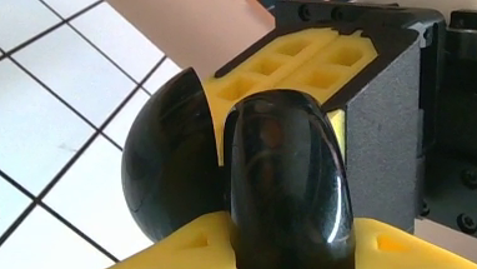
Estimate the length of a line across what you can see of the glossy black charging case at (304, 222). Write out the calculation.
Actual span: about 1.9 cm
Edges: (232, 229), (352, 219)
Apparent span = sqrt((352 - 232)^2 + (229 - 219)^2) = 120 px
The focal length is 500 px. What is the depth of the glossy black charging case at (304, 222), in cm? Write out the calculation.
Distance = focal length * actual span / apparent span = 500 * 1.9 / 120 = 7.9 cm
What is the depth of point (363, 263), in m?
0.08
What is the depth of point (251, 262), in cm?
7.5
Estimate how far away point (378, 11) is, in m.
0.16
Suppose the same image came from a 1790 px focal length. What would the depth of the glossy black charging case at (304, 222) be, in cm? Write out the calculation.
Distance = focal length * actual span / apparent span = 1790 * 1.9 / 120 = 28.3 cm
